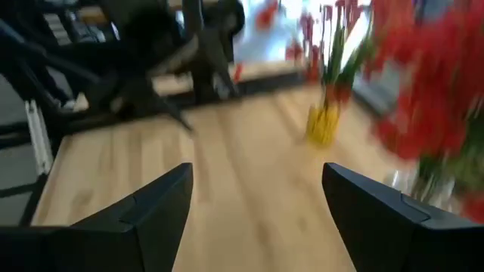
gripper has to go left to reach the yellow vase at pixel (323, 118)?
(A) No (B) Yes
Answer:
A
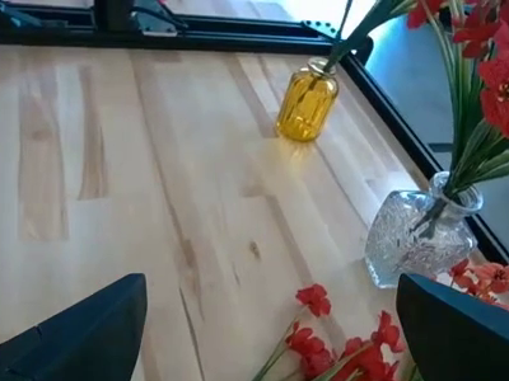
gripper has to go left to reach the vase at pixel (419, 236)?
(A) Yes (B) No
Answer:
B
